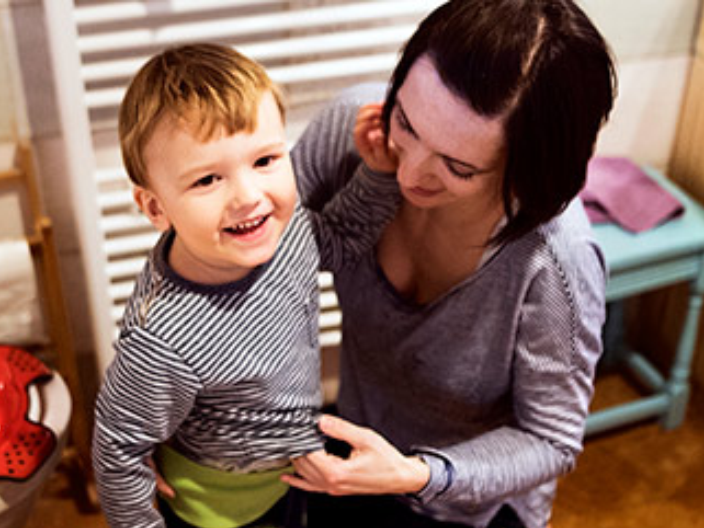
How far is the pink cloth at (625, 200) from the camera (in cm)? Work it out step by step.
Endpoints: (581, 201), (681, 201)
Real size ~ 15.4 cm
Size in the image = 681 - 581 = 100 px
Focal length ~ 1180 px
Depth = focal length * real size / size in the image = 1180 * 15.4 / 100 = 181.7 cm
